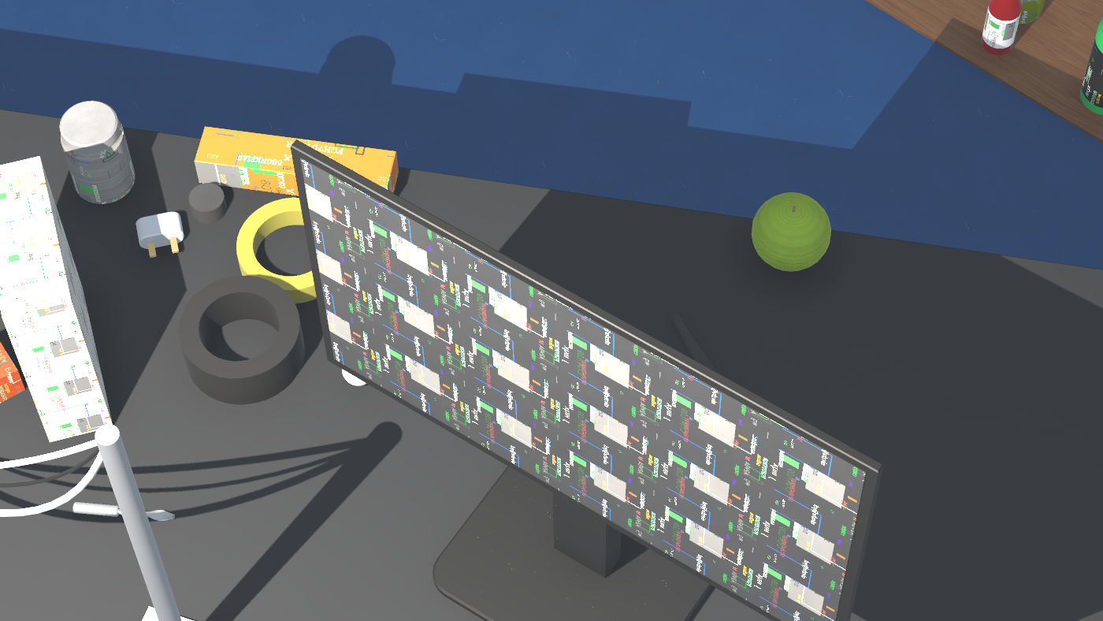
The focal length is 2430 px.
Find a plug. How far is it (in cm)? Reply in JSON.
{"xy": [160, 232], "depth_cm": 235.9}
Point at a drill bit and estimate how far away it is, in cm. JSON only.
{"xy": [116, 511], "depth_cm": 221.1}
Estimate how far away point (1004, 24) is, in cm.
335.5
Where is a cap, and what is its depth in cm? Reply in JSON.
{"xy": [207, 202], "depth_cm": 237.8}
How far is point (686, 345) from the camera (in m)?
2.310
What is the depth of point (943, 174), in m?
3.311
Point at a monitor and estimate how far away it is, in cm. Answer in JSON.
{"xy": [581, 431], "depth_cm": 194.7}
